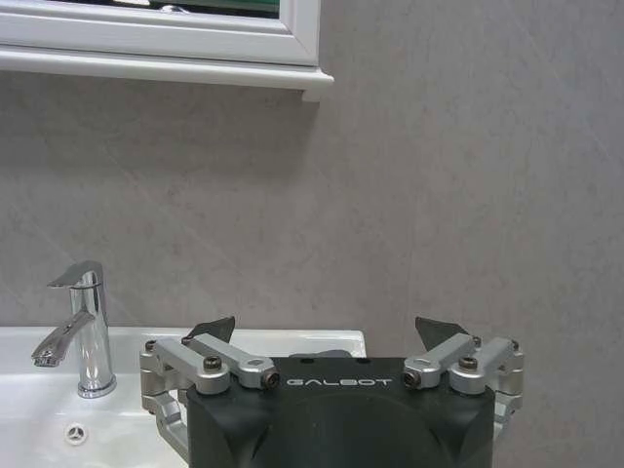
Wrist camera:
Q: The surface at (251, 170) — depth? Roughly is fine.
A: 23 inches
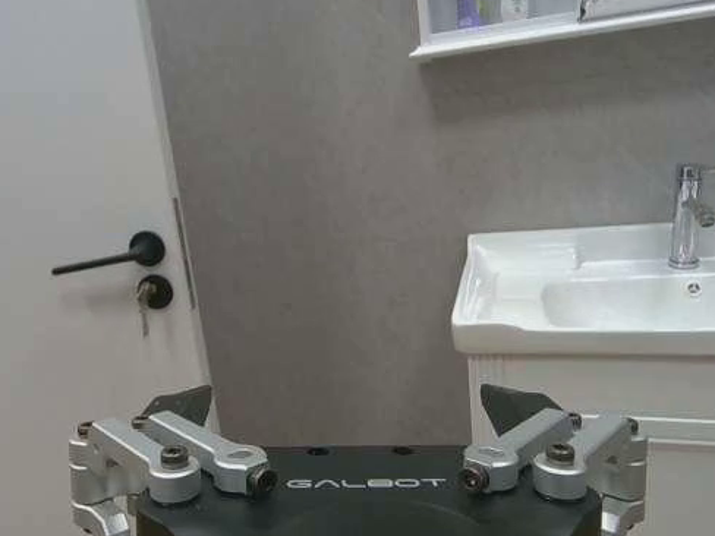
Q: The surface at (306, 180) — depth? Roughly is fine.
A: 51 inches
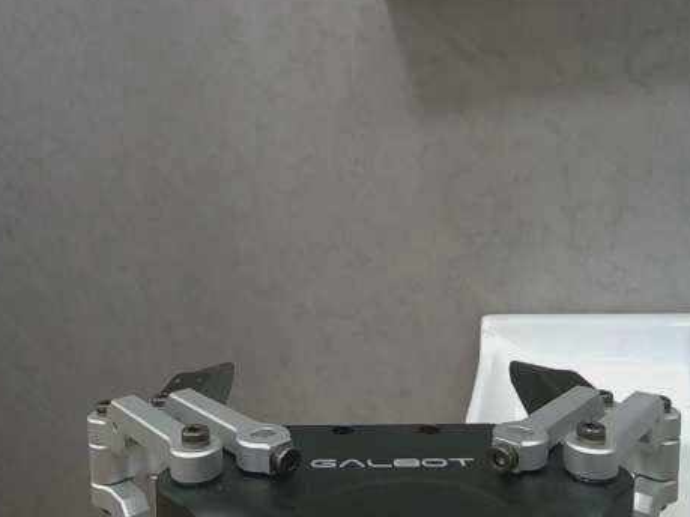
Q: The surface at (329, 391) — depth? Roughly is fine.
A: 31 inches
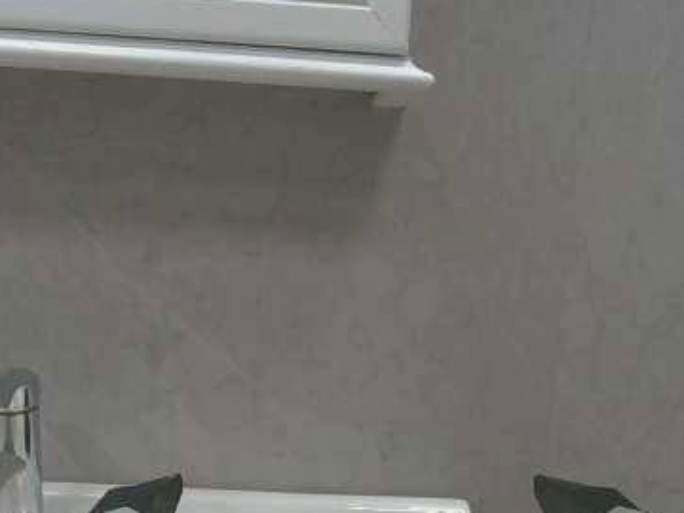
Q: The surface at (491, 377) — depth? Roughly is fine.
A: 28 inches
